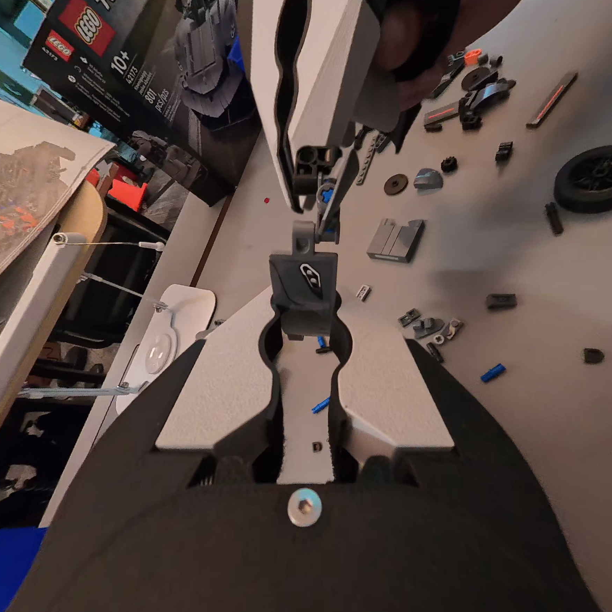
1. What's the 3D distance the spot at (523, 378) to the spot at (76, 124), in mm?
4252 mm.
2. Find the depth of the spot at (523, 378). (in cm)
17.7 cm.
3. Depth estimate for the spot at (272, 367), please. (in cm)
8.2 cm.
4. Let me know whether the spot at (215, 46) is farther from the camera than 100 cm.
No.
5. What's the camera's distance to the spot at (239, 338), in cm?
9.4 cm.
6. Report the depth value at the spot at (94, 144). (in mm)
334 mm.
